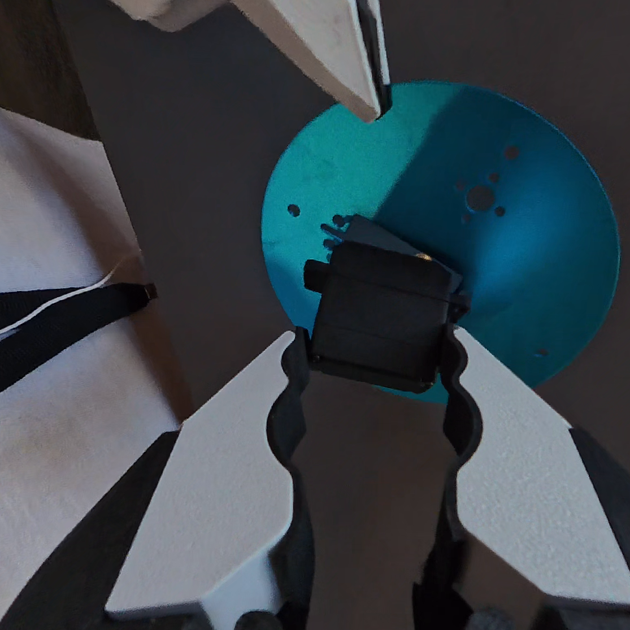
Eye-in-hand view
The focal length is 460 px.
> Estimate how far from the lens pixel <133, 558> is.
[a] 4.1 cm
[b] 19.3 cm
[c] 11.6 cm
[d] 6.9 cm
[d]
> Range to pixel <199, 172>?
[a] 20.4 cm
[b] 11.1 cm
[a]
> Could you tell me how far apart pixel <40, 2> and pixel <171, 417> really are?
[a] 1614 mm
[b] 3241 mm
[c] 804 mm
[a]
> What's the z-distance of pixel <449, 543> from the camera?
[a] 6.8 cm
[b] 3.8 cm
[a]
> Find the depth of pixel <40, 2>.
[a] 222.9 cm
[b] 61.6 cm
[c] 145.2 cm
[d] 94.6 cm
[c]
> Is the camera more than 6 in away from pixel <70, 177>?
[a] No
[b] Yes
[b]
